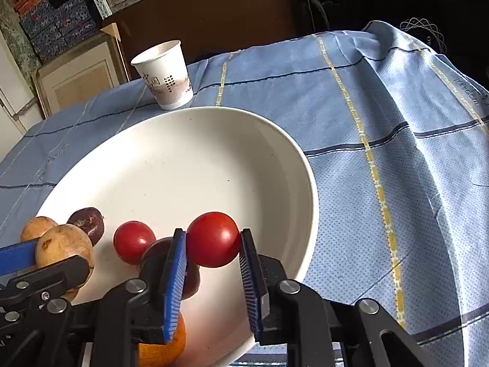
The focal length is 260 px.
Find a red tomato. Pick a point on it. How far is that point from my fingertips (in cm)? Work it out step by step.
Where the fingertips would meet: at (215, 243), depth ≈ 12.9 cm
Red tomato: at (212, 239), depth ≈ 11.6 cm
Forward = object depth − fingertip depth = 11.6 − 12.9 = -1.3 cm
Right of the fingertips ≈ -0.1 cm
Down from the fingertips ≈ -0.6 cm
Distance = √(forward² + right² + down²) = √((-1.3)² + (-0.1)² + (-0.6)²) = 1.4 cm
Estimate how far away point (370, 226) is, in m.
0.155
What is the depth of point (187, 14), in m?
1.009
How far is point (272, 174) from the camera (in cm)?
19.6
